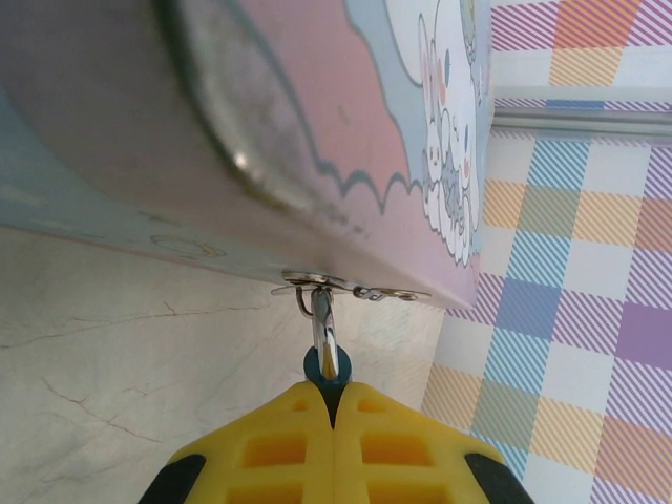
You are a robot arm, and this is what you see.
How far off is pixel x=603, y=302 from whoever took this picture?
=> 64.9 centimeters.
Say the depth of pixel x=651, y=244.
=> 64.5 centimeters.
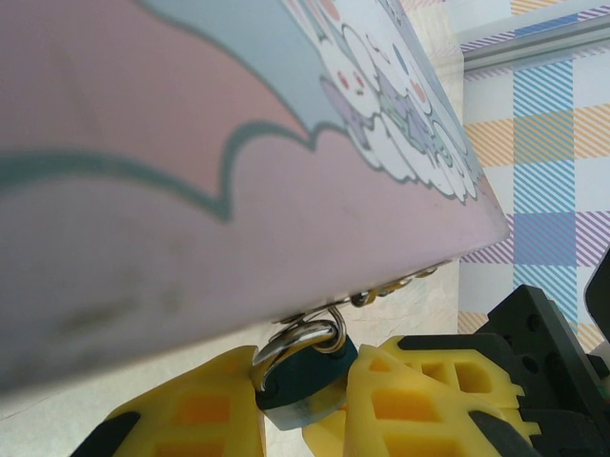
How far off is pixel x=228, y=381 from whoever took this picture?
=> 7.3 centimeters.
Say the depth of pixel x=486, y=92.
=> 70.4 centimeters.
